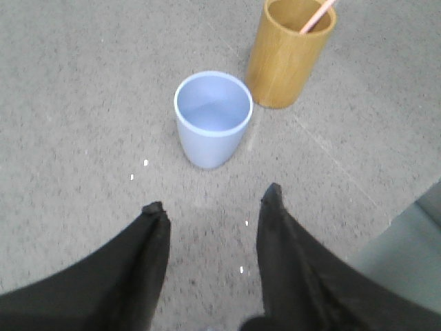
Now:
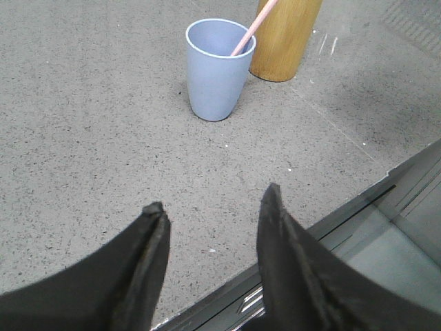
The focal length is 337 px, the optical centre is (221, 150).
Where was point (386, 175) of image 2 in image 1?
[389, 225]
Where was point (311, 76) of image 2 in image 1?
[316, 97]
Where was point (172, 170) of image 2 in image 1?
hidden
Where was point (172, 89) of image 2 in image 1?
[165, 128]
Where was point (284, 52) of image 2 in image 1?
[286, 84]
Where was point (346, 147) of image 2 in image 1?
[349, 193]
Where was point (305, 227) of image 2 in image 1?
hidden
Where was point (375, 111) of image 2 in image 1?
[383, 141]
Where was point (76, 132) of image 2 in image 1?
[68, 196]
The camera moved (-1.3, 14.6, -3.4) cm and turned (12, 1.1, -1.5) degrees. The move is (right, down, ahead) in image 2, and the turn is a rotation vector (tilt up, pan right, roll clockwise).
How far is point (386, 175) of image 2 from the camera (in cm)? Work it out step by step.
Match in image 1: (389, 225)
Lens distortion: small
Corrected for the turn = (389, 225) rotated by (-12, -1.1, 1.5) degrees = (390, 307)
Disparity in y = 307 - 175 = 132 px
Pixels from centre = 307 - 150 = 157 px
Depth = (focal length * move down - pixels from centre * move ahead) / disparity = (337 * 14.6 - 157 * (-3.4)) / 132 = (4920.2 - (-533.8)) / 132 = 5454 / 132 = 41.3 cm
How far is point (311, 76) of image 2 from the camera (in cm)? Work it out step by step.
Match in image 1: (316, 97)
Lens distortion: small
Corrected for the turn = (316, 97) rotated by (-12, -1.1, 1.5) degrees = (309, 170)
Disparity in y = 170 - 76 = 94 px
Pixels from centre = 170 - 150 = 20 px
Depth = (focal length * move down - pixels from centre * move ahead) / disparity = (337 * 14.6 - 20 * (-3.4)) / 94 = (4920.2 - (-68)) / 94 = 4988.2 / 94 = 53.1 cm
